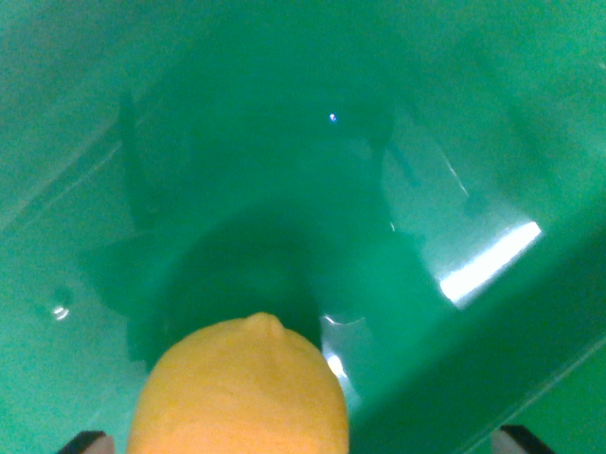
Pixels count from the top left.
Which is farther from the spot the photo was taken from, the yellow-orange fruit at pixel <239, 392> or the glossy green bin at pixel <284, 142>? the glossy green bin
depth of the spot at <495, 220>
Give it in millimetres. The camera is 169 millimetres from the spot at <495, 220>.
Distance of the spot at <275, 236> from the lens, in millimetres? Its depth is about 163 millimetres.
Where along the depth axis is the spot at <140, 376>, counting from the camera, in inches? Close to 6.6 inches.
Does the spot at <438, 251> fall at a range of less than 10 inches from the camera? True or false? True.
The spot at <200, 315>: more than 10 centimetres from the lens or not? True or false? True.
